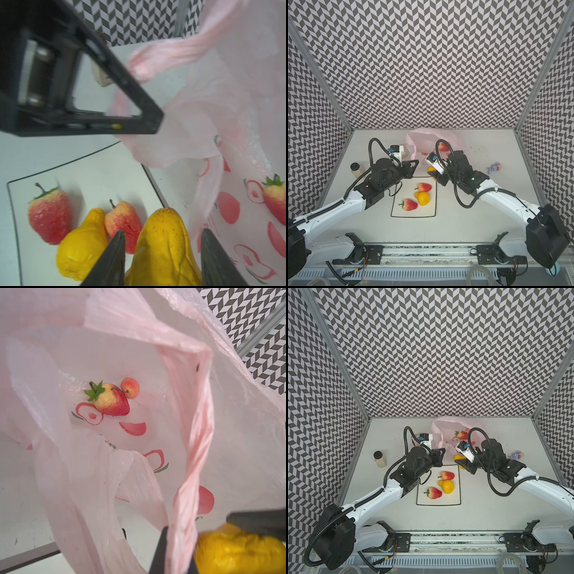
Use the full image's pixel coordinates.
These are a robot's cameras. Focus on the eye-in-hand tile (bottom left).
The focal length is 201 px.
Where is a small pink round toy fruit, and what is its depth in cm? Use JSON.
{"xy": [129, 387], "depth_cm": 40.9}
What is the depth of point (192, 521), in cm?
7.4
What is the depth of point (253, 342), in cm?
72.3
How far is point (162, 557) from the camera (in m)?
0.068
